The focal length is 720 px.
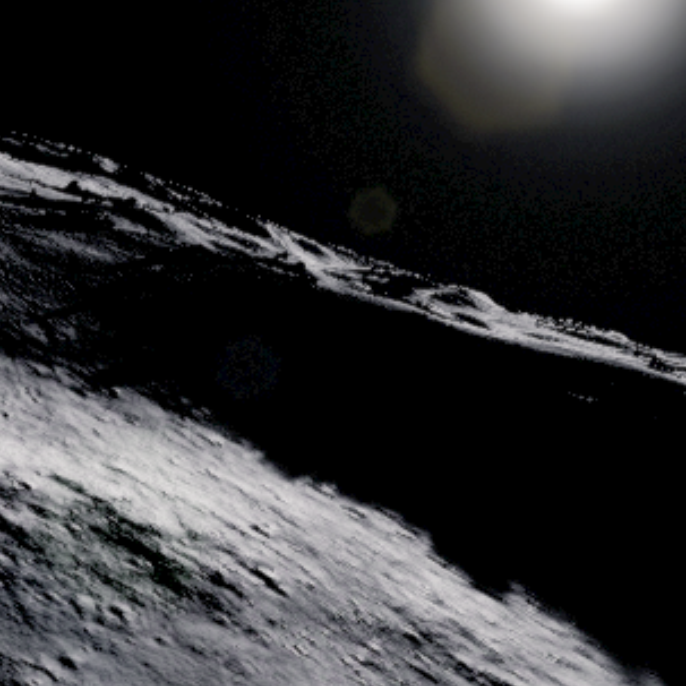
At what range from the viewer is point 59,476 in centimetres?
2330

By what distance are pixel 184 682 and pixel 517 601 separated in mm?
14971

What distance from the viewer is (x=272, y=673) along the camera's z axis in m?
17.0

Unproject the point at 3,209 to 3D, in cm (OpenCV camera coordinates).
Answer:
(-2787, -1099, 5759)

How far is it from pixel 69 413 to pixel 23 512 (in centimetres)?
1026

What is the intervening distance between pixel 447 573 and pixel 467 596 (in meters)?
1.51

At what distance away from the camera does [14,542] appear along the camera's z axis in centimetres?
1847

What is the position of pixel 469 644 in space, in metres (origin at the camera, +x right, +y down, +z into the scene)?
(3.63, 8.66, 22.08)

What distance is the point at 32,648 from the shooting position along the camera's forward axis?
15.0 meters

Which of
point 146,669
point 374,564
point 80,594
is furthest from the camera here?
point 374,564

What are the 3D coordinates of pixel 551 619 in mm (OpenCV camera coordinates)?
(7190, 9512, 26492)

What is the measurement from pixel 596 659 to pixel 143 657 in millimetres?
15530

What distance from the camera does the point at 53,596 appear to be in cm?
1679

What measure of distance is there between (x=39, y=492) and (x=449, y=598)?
44.2 feet

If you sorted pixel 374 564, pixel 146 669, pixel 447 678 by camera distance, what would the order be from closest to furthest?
pixel 146 669
pixel 447 678
pixel 374 564

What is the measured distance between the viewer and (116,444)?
2832cm

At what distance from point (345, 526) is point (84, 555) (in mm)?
11335

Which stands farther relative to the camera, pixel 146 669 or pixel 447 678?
pixel 447 678

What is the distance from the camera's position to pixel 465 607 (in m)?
24.6

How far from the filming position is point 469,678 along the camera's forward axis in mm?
20166

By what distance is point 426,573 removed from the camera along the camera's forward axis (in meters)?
26.3

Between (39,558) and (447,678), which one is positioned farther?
(447,678)

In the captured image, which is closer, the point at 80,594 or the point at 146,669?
the point at 146,669
